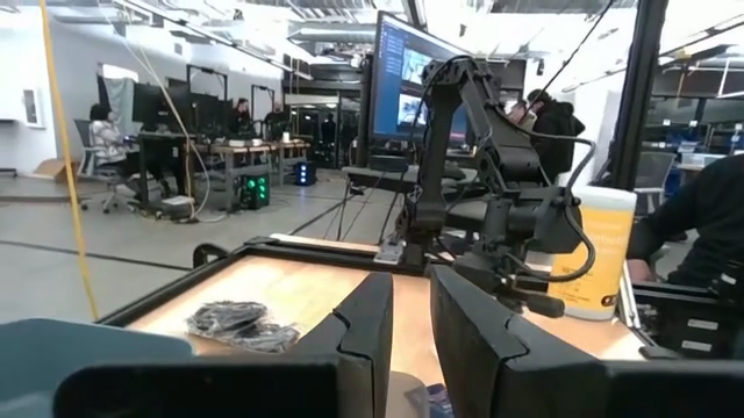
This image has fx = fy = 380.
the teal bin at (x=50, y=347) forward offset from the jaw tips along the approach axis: 19 centimeters.
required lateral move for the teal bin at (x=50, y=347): Left.
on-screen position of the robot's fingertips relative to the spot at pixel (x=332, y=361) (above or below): Above.
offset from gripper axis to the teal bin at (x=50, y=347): Left 32 centimeters; down 19 centimeters.
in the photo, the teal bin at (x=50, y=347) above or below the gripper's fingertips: Below.
